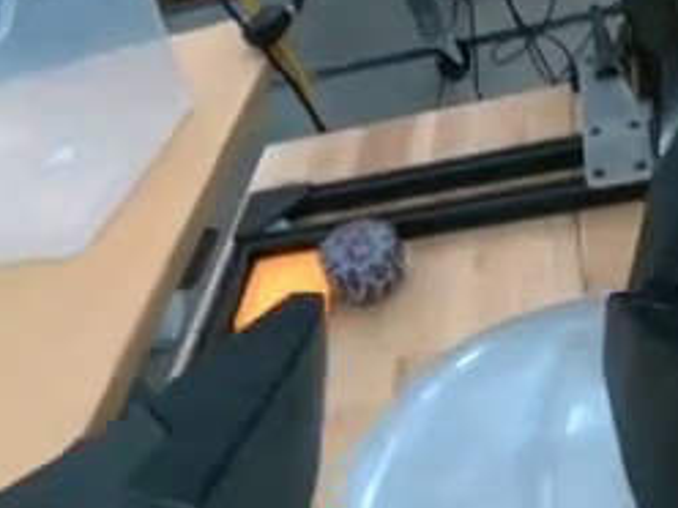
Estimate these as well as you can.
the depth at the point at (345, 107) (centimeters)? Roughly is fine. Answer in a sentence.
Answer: By my estimate, the point at (345, 107) is 254 cm from the camera.
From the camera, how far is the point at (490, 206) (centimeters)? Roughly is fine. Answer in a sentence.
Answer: The z-distance from the camera to the point at (490, 206) is 68 cm.
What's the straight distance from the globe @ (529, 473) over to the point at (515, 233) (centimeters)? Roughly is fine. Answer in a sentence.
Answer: Between the globe @ (529, 473) and the point at (515, 233), the distance is 56 cm.
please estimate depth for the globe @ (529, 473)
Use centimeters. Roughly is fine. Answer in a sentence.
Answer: The picture puts the globe @ (529, 473) at a depth of 12 cm.
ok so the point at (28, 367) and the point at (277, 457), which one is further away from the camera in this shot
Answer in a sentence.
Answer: Checking the point at (28, 367) against the point at (277, 457), the farther from the camera turns out to be the point at (28, 367).
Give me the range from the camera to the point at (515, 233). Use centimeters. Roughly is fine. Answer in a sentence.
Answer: The point at (515, 233) lies at roughly 67 cm from the camera.
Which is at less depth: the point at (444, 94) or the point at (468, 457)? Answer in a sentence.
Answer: Comparing the point at (444, 94) and the point at (468, 457), the smaller distance from the camera belongs to the point at (468, 457).
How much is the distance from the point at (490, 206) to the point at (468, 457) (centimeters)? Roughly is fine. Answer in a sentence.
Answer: The vector from the point at (490, 206) to the point at (468, 457) has a length of 56 cm.
